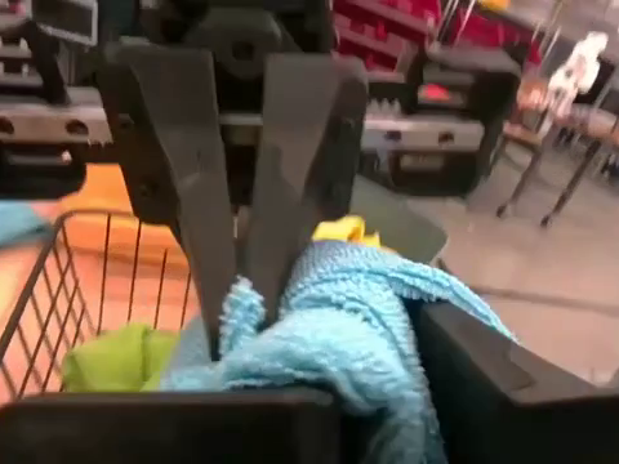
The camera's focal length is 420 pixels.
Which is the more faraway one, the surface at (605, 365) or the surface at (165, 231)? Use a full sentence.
Comparing how far the surface at (605, 365) and the surface at (165, 231) are from the camera, the farther is the surface at (605, 365).
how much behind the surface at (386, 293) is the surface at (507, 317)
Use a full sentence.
Along the depth axis, the surface at (507, 317) lies beyond the surface at (386, 293) by 206cm.
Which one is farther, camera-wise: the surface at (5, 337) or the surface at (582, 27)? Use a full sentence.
Comparing the surface at (582, 27) and the surface at (5, 337), the more distant object is the surface at (582, 27).
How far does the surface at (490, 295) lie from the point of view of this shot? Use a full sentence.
The estimated depth of the surface at (490, 295) from the camera is 229cm.
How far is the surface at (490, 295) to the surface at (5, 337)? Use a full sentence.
The surface at (490, 295) and the surface at (5, 337) are 239cm apart.
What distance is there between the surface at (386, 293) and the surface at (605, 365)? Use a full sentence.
The real-world distance between the surface at (386, 293) and the surface at (605, 365) is approximately 256cm.
